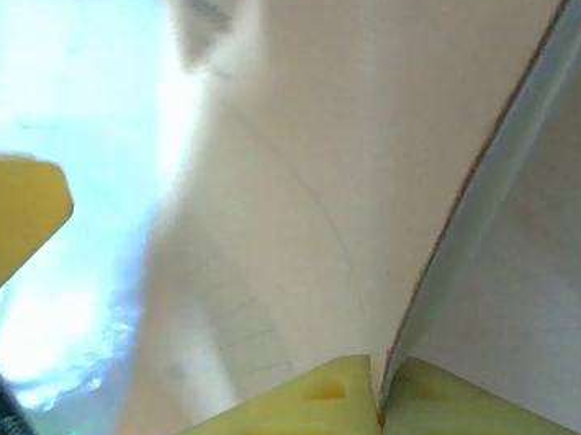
**Question:** What distance separates point (452, 376) from the camera? Roughly is fine.
**Answer:** 3 inches

**Question:** What's the 3D distance point (526, 92) to point (452, 376)? Roughly is fine.
**Answer:** 3 inches

**Question:** Please give distance of point (339, 283) from point (192, 401). Roughly is fine.
**Answer:** 4 inches

**Question:** Which of point (364, 40) and point (192, 401) is at the greater distance from the camera?
**Answer:** point (192, 401)

